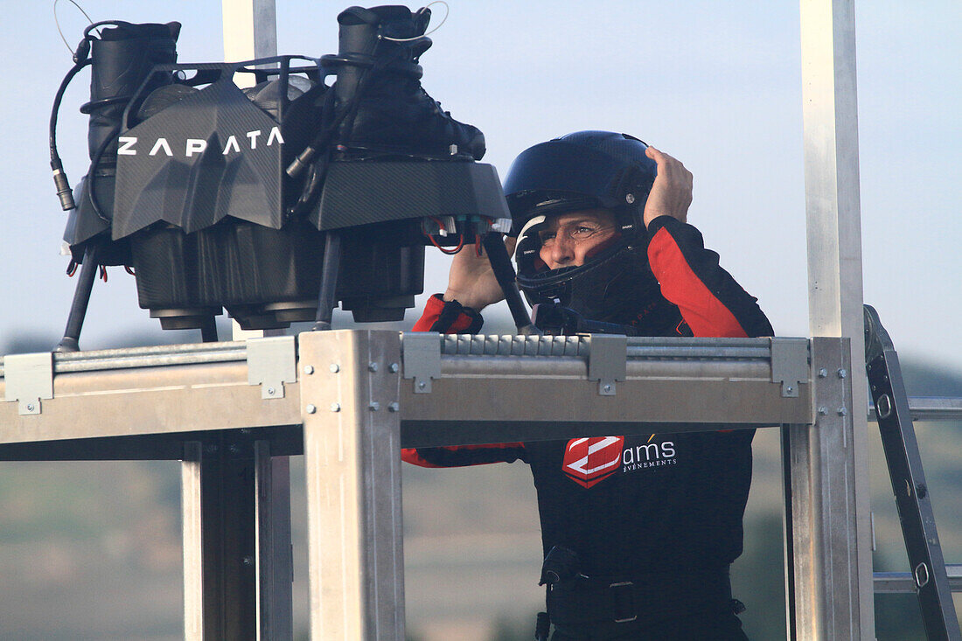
[request] Do you know how wide the dark blue helmet is?
1) 0.25 m
2) 0.14 m
[reply] 1) 0.25 m
[request] Please, the length of the ams évènements logo?
1) 0.40 m
2) 0.27 m
3) 0.19 m
[reply] 3) 0.19 m
[request] Planning a pinch grasp: is the black racing suit narrower than the 0.74 m finger gap?
1) Yes
2) No
[reply] 1) Yes
[request] What is the true 3D distance from the black racing suit @ 640,479 to the ams évènements logo @ 612,457?
1) 0.11 m
2) 0.06 m
3) 0.03 m
4) 0.22 m
[reply] 2) 0.06 m
